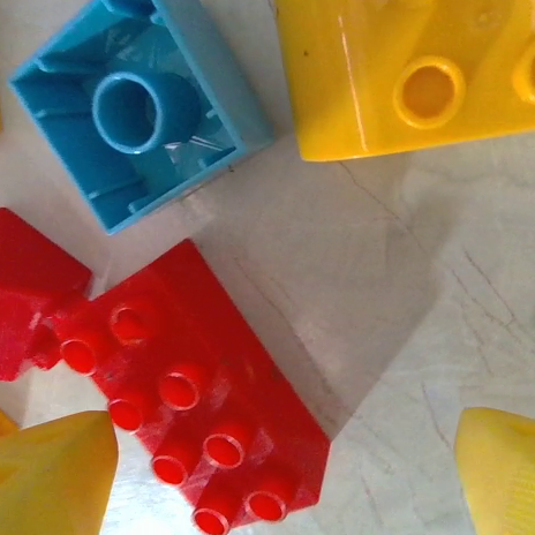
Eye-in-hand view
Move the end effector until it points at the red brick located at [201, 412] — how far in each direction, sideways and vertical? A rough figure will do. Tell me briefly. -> The offset is 2 centimetres left and 0 centimetres up.
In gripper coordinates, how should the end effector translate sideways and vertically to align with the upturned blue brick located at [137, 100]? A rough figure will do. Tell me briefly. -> Shift 3 centimetres left and 6 centimetres up.
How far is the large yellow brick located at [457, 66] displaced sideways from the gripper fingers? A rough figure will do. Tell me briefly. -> From here, 2 centimetres right.
